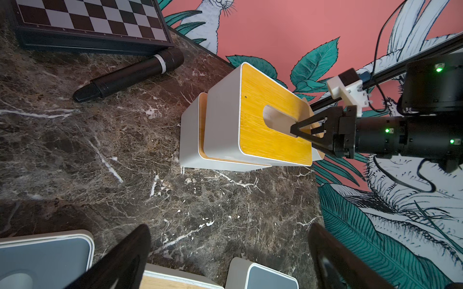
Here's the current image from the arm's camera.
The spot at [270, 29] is 145 mm above the table.
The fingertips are 258 mm off the table.
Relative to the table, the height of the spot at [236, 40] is 57 mm.
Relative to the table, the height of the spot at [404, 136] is 327 mm.
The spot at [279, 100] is 209 mm above the table.
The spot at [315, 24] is 237 mm above the table.
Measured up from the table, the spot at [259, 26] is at 133 mm.
